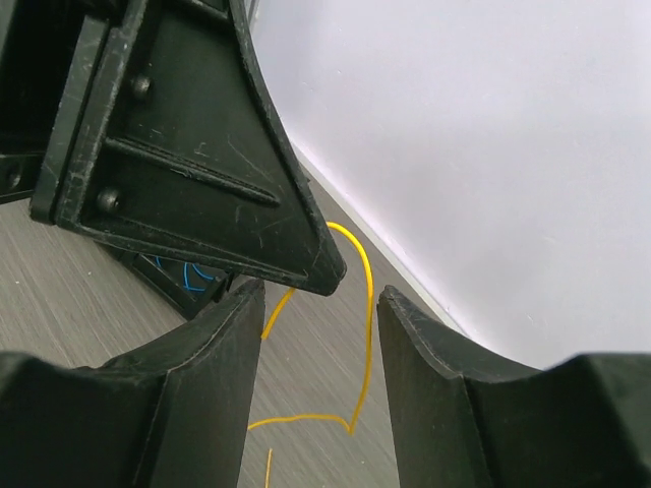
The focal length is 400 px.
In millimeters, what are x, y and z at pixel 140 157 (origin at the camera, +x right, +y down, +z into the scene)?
(-47, -22, 99)

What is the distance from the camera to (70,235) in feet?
1.690

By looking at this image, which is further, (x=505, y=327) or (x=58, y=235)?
(x=505, y=327)

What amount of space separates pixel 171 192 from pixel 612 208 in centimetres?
52.9

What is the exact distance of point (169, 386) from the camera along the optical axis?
0.061 meters

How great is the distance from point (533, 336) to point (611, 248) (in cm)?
17.9

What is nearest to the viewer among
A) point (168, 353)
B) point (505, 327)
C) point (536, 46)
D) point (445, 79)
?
point (168, 353)

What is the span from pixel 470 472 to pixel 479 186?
563 mm

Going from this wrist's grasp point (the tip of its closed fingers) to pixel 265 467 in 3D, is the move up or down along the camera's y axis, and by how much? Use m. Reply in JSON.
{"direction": "down", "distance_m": 0.230}

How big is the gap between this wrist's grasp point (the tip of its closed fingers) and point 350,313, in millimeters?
463

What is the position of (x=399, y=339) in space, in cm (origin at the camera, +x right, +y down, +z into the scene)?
(1.9, 2.6, 10.7)

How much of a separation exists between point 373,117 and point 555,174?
29.4cm

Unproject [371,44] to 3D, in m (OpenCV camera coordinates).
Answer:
(0.070, -0.311, 0.617)

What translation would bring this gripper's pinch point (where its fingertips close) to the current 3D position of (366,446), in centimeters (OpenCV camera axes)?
(5.2, 23.4, 34.2)

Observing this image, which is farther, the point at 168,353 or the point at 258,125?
the point at 258,125

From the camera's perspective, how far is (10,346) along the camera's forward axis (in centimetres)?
41.8

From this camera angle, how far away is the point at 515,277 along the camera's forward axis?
0.586 meters

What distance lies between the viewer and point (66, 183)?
90 millimetres

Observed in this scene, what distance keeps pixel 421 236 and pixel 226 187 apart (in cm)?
59.9

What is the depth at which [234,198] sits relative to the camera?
4.50 inches

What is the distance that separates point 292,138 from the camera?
32.10 inches

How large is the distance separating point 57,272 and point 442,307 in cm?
57.0

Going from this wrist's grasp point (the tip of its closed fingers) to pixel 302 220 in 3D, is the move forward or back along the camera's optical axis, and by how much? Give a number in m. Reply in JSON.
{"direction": "back", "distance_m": 0.027}

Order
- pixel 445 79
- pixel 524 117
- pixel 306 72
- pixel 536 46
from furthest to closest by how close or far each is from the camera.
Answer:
pixel 306 72 > pixel 445 79 > pixel 524 117 > pixel 536 46

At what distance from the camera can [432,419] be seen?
7.4cm

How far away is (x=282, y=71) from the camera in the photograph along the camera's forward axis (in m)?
0.775

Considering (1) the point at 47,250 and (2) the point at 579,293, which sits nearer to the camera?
(1) the point at 47,250
